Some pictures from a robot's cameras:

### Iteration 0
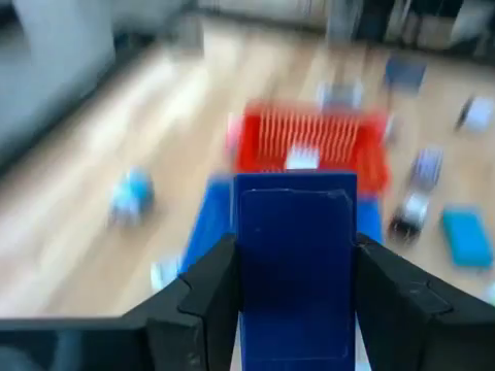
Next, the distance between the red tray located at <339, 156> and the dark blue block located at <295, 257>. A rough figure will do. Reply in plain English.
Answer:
Around 331 millimetres.

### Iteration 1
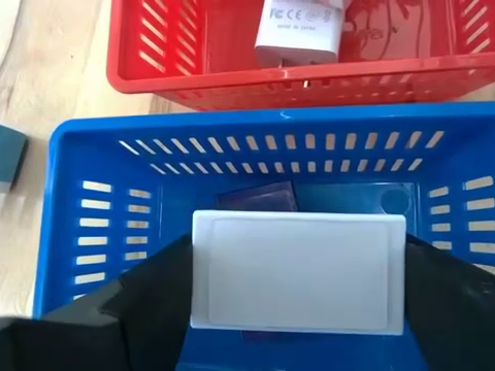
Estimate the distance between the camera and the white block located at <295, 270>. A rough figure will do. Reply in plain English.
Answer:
I'd estimate 92 millimetres.
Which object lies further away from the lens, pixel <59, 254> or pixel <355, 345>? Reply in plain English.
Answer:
Pixel <355, 345>, it's more distant.
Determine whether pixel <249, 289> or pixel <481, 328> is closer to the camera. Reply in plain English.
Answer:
Closer: pixel <481, 328>

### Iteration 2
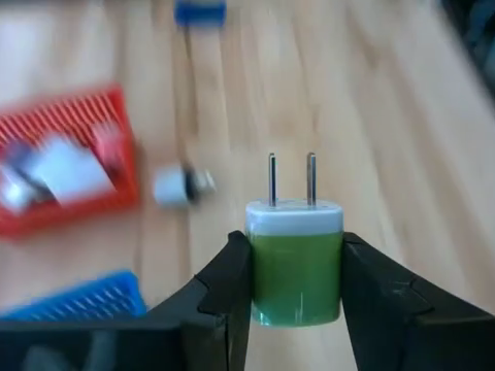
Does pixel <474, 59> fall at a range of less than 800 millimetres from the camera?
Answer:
Yes
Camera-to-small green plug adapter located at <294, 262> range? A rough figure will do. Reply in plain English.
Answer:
Around 88 millimetres.
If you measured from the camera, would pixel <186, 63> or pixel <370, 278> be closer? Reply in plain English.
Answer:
Pixel <370, 278>, by the look of it.
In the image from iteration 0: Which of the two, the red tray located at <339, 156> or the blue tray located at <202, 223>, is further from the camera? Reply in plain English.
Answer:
The red tray is further away.
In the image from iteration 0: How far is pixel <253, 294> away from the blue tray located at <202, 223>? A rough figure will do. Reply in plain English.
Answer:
Approximately 190 millimetres.
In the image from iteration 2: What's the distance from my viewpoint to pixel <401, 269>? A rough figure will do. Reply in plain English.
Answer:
I'd estimate 76 millimetres.
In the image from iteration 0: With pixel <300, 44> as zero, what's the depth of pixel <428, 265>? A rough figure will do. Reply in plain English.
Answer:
Looks like -308 millimetres.
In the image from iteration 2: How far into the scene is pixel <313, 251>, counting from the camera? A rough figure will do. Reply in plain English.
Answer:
Approximately 88 millimetres.
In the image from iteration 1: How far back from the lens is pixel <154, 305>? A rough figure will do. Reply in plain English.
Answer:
Close to 71 millimetres.
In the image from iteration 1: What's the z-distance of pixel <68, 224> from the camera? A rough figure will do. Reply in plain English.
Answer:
121 millimetres from the camera.
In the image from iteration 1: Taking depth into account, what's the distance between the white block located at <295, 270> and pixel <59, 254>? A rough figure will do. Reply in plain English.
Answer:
My estimate is 82 millimetres.
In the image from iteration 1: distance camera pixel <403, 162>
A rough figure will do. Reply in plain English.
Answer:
The depth is 129 millimetres.
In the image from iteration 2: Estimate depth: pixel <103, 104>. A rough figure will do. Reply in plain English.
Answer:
I'd estimate 315 millimetres.
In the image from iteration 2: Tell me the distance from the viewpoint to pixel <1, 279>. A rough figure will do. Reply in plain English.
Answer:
It's about 292 millimetres away.
